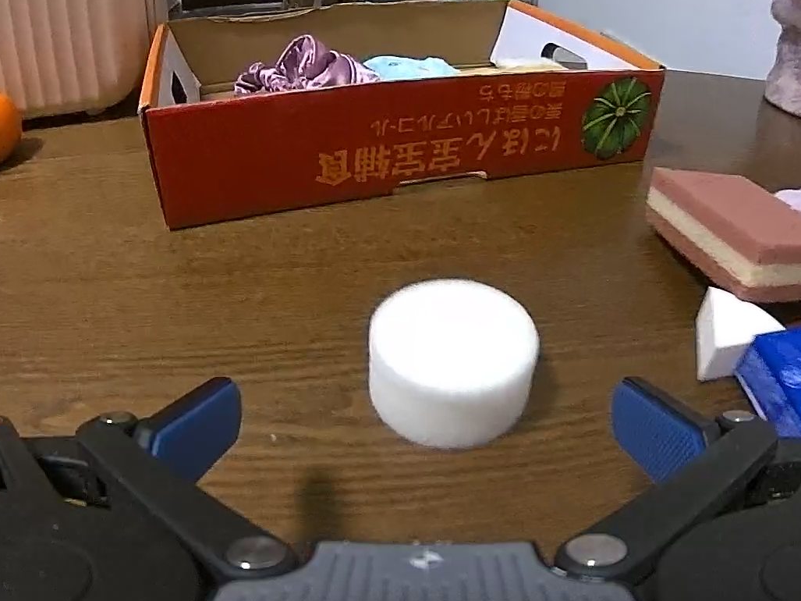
<question>In a horizontally flipped print of this photo, which half, left or right, should you tell a friend to check for the pink-and-cream layered sponge @ (x=747, y=232)?
(a) right (b) left</question>
<answer>b</answer>
<question>In a mirrored, selfie-style preview of this shot, which way from the white wedge sponge @ (x=725, y=332) is the white foam cylinder @ (x=453, y=361): left or right?
(a) left (b) right</question>
<answer>b</answer>
<question>With a barrier placed midway between the white foam cylinder @ (x=453, y=361) and the pink-and-cream layered sponge @ (x=747, y=232), which side of it in the image, left or right, would the arm reach to grab the pink-and-cream layered sponge @ (x=747, y=232)?
(a) right (b) left</question>
<answer>a</answer>
